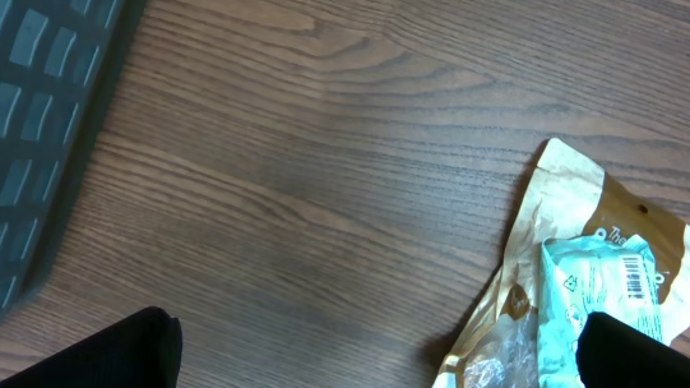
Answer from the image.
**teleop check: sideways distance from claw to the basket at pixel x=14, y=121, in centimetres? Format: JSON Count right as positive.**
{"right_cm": -17.5}

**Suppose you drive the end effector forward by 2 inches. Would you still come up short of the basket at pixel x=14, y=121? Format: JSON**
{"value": true}

